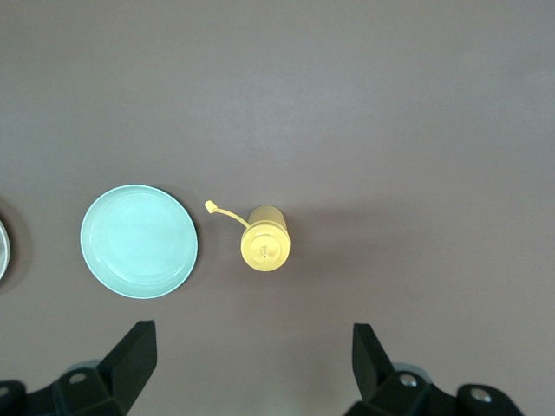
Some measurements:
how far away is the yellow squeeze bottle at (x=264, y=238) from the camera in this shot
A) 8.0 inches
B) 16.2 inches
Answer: B
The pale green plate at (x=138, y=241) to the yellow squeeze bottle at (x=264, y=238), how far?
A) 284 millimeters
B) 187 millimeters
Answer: A
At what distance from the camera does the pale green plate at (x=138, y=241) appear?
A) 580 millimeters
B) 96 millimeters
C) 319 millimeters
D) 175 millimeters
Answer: A
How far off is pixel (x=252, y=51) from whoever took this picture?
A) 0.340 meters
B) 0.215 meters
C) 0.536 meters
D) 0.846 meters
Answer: C
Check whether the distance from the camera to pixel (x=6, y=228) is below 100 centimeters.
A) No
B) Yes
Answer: B
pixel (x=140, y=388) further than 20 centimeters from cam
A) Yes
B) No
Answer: B
